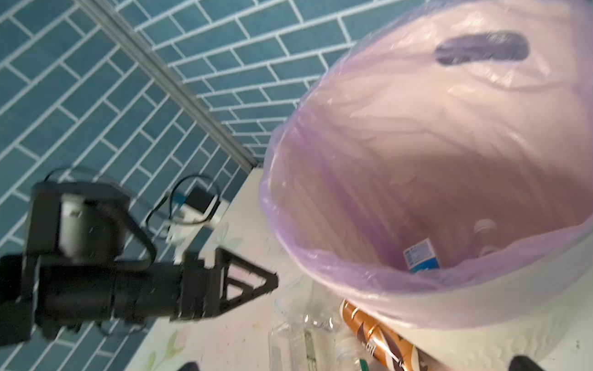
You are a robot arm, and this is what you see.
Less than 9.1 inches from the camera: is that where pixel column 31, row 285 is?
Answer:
no
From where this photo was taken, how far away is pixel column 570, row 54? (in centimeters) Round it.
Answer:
roughly 22 centimeters
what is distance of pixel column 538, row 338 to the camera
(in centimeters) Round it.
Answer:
roughly 22 centimeters
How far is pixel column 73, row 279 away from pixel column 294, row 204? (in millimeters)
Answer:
roughly 205 millimeters
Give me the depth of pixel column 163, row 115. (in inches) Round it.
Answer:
roughly 31 inches
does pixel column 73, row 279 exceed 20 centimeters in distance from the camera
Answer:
yes
